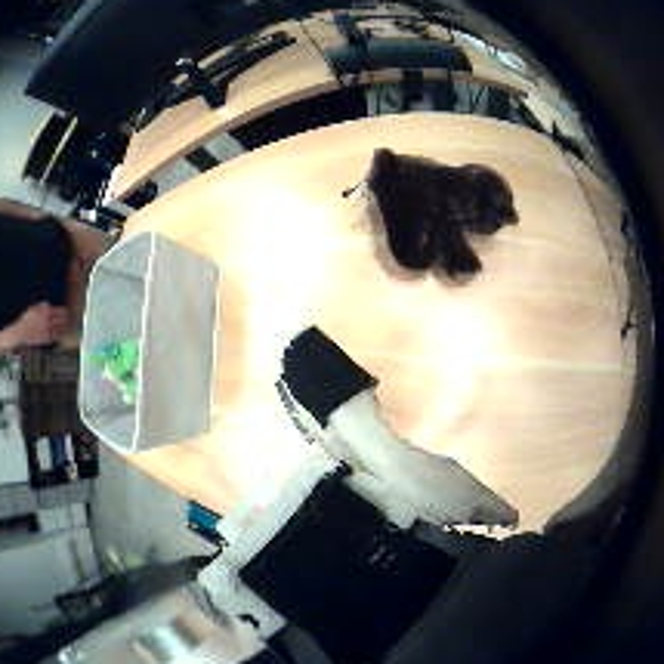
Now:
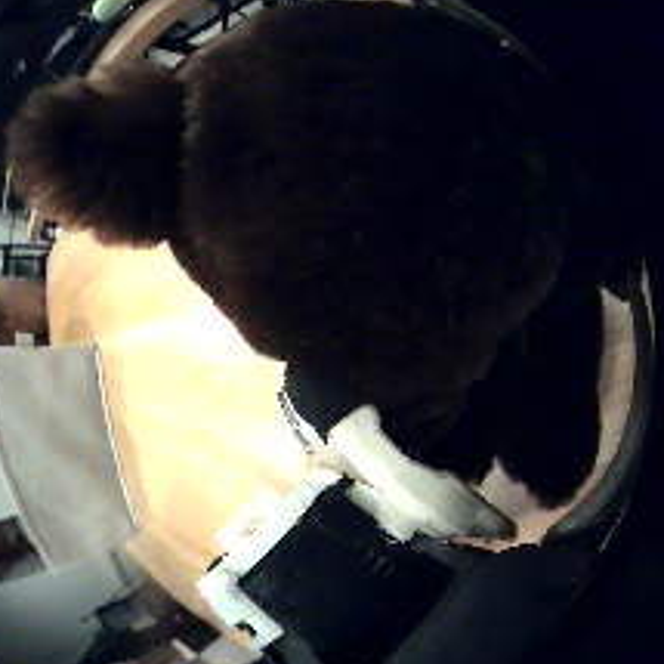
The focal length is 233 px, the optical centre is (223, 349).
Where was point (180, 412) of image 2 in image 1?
[306, 288]
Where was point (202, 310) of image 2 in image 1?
[329, 238]
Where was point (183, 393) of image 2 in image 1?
[311, 277]
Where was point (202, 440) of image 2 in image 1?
[321, 299]
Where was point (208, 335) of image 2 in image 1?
[332, 247]
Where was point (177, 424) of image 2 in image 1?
[301, 296]
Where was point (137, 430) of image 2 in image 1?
[254, 315]
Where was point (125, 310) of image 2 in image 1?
[263, 240]
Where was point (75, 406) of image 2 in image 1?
[202, 297]
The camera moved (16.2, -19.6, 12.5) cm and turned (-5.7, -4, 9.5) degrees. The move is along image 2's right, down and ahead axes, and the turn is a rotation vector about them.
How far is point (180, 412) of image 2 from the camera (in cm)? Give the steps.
Same point in image 1: (306, 288)
Lens distortion: small
Without the rotation = (306, 288) rotated by (5.7, 4, -9.5) degrees = (314, 245)
Disparity in y = 245 - 412 = -167 px
Pixels from centre = 245 - 349 = -104 px
Depth = (focal length * move down - pixels from centre * move ahead) / disparity = (233 * (-19.6) - (-104) * 12.5) / (-167) = (-4566.8 - (-1300)) / (-167) = -3266.8 / (-167) = 19.6 cm
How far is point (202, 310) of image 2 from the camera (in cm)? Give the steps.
Same point in image 1: (329, 238)
Lens distortion: too large to triangulate
Estimated depth: about 15.6 cm
